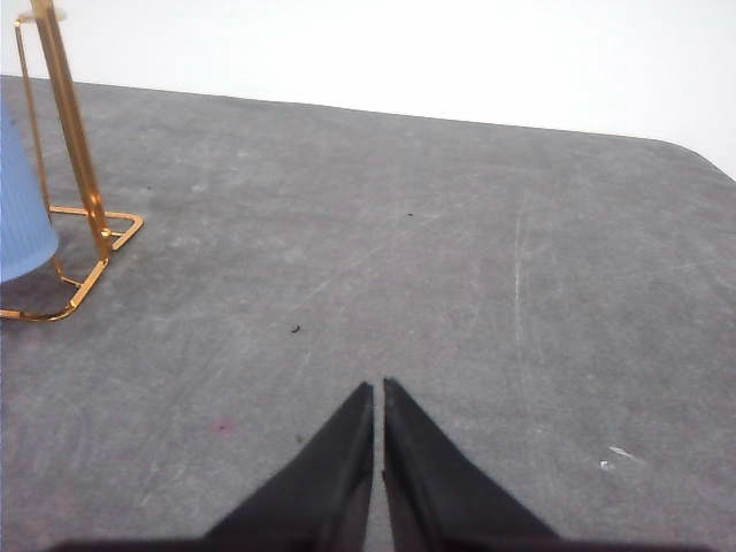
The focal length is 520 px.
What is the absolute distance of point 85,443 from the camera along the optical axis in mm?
235

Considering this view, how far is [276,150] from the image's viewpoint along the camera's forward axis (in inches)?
21.52

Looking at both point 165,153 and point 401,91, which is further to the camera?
point 401,91

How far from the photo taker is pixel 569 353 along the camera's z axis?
0.317 metres

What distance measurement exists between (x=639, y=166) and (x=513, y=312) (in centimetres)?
37.2

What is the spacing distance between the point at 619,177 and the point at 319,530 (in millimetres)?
589

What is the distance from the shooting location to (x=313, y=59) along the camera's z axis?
0.660 m

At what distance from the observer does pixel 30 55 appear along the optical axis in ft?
2.203

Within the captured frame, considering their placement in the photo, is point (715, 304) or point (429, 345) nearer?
point (429, 345)

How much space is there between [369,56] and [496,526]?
66.4 cm

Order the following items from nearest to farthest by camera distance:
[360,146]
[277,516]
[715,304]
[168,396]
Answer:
[277,516] → [168,396] → [715,304] → [360,146]

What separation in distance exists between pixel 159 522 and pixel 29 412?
0.092 metres

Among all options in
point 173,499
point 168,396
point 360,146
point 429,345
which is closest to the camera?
point 173,499

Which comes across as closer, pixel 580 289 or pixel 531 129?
pixel 580 289

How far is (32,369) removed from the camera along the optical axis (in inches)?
10.53

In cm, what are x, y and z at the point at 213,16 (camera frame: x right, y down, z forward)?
(-20.1, -31.5, 63.9)

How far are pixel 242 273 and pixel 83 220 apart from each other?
0.461 ft

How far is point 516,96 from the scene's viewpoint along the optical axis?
2.210ft

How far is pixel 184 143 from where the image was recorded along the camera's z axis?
1.766ft

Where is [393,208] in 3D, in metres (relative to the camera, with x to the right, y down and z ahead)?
(0.014, -0.059, 0.460)

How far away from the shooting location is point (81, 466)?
22.5cm

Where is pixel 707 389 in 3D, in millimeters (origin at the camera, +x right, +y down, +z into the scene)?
(190, 66, 302)

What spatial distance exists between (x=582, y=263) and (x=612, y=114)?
1.211ft
